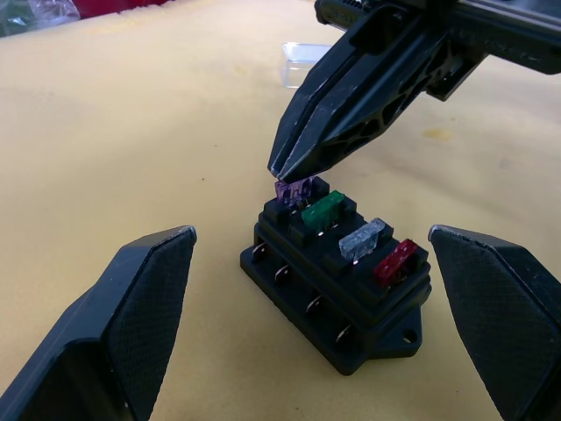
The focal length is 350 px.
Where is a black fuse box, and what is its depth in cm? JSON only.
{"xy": [357, 320], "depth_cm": 11.6}
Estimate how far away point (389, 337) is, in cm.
12.6
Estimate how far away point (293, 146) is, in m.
0.13
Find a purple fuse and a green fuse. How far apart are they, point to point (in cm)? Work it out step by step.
Purple fuse: at (296, 192), depth ≈ 13.8 cm
Green fuse: at (322, 214), depth ≈ 12.8 cm
Offset in the image plane ≈ 1.2 cm
Depth offset = 13.8 - 12.8 = 1.0 cm
Total distance = √(offset in the image plane² + depth offset²) = √(1.2² + 1.0²) = 1.6 cm
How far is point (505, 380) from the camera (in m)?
0.07
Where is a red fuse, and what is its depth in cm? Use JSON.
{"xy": [388, 271], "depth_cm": 11.3}
